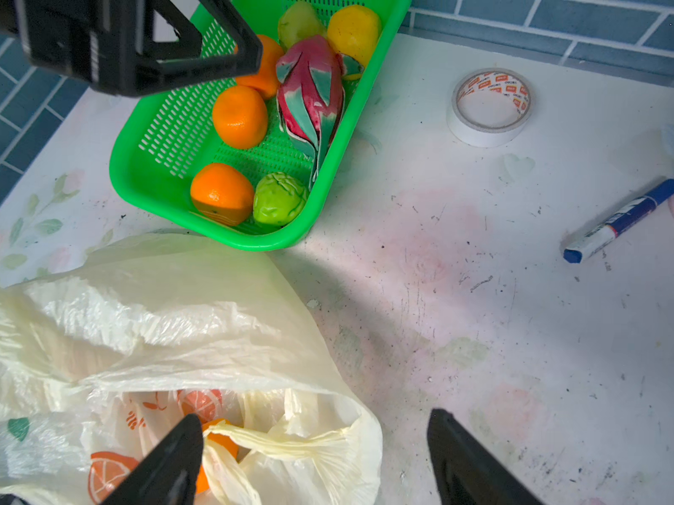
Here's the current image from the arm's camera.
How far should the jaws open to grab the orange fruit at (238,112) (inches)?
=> 2.8
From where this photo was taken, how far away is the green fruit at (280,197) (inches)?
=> 12.0
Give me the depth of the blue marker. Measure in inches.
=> 11.4
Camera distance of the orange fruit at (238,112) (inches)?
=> 14.5
